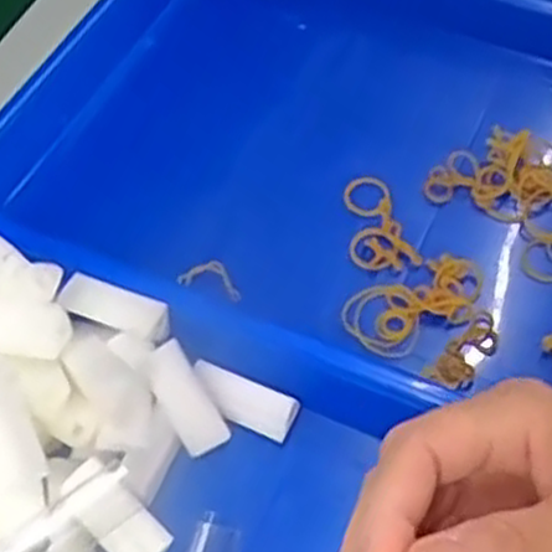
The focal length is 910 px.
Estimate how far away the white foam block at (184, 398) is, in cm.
36.8
